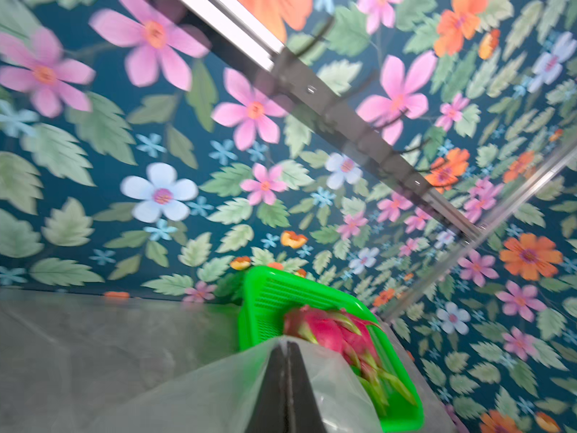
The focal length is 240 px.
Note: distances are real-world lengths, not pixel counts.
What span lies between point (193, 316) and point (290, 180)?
0.282 metres

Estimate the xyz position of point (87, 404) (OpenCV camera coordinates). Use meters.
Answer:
(-0.226, 0.198, 0.270)

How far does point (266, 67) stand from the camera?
0.841 feet

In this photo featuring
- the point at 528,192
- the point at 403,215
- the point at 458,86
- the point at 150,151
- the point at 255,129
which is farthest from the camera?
the point at 528,192

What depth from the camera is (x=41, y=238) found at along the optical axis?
1.003 ft

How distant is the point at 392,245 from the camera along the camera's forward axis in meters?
0.645

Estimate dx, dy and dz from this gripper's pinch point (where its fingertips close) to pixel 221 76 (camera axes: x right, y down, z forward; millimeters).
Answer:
(-78, -201, 184)

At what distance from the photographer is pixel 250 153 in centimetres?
34.8

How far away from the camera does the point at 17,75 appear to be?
22.0 centimetres

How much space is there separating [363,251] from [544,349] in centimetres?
52.4

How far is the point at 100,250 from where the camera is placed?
34.4cm

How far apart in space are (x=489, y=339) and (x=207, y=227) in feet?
2.756

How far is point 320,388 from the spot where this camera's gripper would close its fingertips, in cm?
4.2

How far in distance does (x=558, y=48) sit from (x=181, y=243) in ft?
2.354

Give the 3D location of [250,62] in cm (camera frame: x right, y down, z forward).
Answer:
(-4.4, -16.6, 28.0)

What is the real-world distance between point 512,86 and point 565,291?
1.719 ft

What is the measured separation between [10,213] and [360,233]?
0.564m

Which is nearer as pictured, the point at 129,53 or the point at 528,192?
the point at 129,53

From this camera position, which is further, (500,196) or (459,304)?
(459,304)

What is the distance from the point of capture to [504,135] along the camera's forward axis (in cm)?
52.3

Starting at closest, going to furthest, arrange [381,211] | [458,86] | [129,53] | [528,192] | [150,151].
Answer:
[129,53], [150,151], [458,86], [381,211], [528,192]

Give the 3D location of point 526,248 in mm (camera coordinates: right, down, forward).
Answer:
(676, 85, 679)

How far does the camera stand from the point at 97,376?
29.3 centimetres

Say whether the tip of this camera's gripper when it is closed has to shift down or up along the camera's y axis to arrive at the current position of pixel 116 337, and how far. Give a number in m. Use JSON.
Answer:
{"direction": "down", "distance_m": 0.108}

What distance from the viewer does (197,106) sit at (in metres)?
0.288

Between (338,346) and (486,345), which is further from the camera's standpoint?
(486,345)

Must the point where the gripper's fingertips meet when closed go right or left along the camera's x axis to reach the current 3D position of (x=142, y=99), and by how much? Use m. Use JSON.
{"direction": "left", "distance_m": 0.159}
